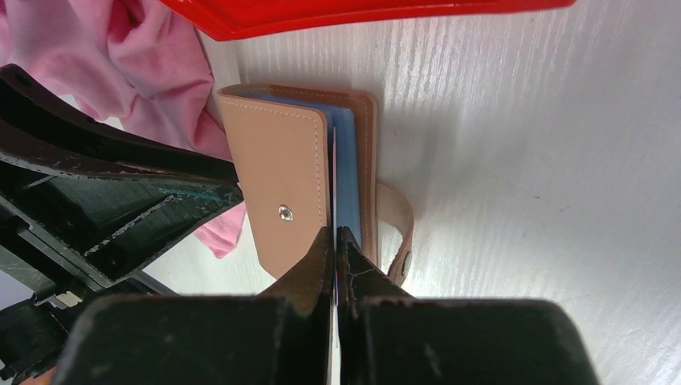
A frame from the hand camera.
At what distance from the camera does the spot at pixel (91, 256) appear?
1. 29.9 cm
2. 9.0 cm
3. 5.0 cm
4. 16.4 cm
Answer: 4
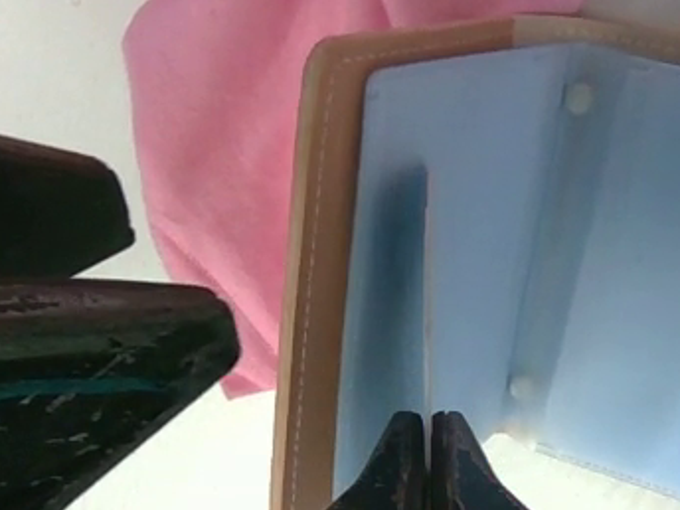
At what distance from the camera does the spot at pixel (36, 263) appear?
1. 4.3 cm
2. 7.2 cm
3. 12.0 cm
Answer: 3
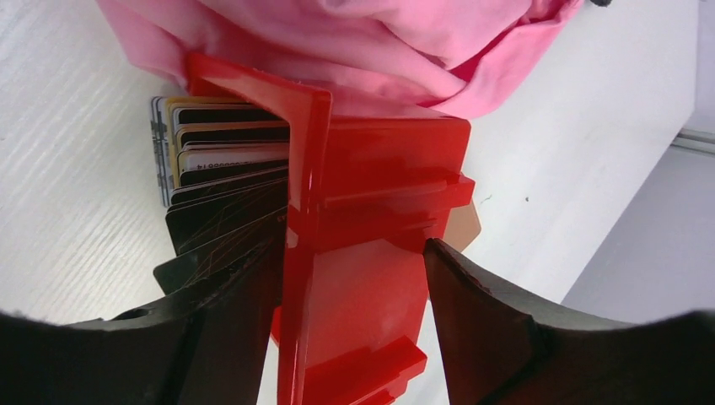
At what distance from the camera does the spot at pixel (379, 382) appear?
1. 10.0 cm
2. 14.9 cm
Answer: 2
